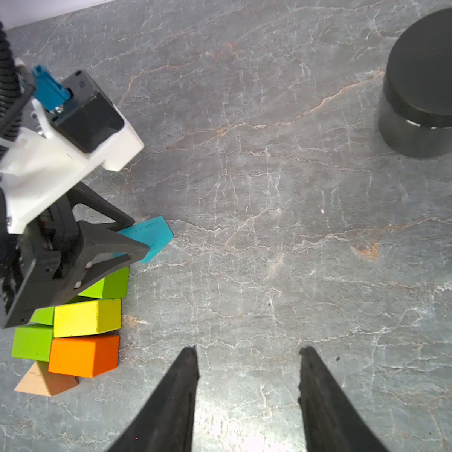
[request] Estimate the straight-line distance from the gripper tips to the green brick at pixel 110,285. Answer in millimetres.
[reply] around 211 mm
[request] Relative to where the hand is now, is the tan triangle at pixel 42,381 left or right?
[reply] left
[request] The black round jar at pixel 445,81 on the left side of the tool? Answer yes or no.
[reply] no
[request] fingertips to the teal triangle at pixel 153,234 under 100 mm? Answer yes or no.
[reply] no
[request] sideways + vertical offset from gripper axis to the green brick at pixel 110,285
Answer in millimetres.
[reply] 138 mm to the left; 82 mm down
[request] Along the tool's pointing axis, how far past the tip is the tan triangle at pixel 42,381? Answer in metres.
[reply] around 0.093 m
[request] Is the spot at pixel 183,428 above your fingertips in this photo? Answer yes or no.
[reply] no
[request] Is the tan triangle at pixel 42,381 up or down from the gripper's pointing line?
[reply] down
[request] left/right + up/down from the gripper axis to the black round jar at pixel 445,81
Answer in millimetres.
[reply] 120 mm to the right; 89 mm up
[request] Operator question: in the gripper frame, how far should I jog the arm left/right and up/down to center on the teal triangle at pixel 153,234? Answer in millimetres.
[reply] 92 mm to the left; 36 mm down
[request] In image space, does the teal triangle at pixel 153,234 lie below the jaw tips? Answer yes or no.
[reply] no
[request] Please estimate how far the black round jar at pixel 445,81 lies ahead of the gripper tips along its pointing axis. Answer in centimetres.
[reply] around 11.0 cm
